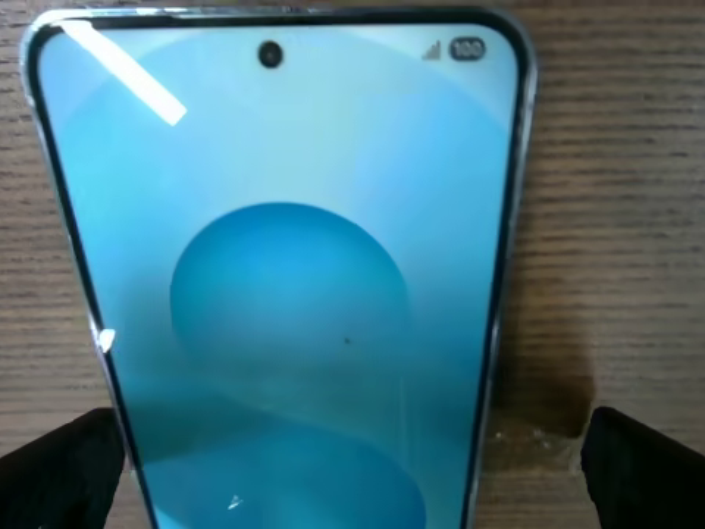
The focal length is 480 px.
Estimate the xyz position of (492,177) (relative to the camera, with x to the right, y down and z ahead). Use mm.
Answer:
(22, -14, 75)

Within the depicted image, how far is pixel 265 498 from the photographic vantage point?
103 millimetres

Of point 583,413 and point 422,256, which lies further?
point 583,413

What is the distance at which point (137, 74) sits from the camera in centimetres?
7.1

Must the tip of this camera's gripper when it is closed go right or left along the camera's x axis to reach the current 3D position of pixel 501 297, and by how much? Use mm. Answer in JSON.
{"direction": "right", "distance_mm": 27}

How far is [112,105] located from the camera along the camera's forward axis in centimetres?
7.3

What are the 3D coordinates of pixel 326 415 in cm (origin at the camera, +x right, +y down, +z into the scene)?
(-0.5, 3.0, 9.4)

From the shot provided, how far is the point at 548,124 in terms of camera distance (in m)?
0.078

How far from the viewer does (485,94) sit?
0.070m

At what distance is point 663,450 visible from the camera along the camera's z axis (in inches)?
2.89

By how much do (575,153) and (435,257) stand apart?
0.030 meters

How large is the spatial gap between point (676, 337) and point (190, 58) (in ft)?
0.336

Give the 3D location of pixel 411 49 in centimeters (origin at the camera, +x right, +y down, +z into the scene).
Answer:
(0.9, -3.1, 6.8)

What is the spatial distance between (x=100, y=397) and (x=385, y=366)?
63mm

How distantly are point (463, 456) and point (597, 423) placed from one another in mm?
27

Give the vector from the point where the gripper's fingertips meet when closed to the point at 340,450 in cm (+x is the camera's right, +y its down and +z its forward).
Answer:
(-0.2, 0.4, 0.2)

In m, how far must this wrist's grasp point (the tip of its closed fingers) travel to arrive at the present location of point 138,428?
0.043

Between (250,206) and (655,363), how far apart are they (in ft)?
0.285

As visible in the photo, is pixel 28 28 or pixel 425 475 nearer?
pixel 28 28

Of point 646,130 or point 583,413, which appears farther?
point 583,413

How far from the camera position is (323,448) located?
0.097 meters

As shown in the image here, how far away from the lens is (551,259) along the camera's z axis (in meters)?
0.088

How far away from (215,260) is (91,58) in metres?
0.036

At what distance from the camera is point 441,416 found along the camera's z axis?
95mm
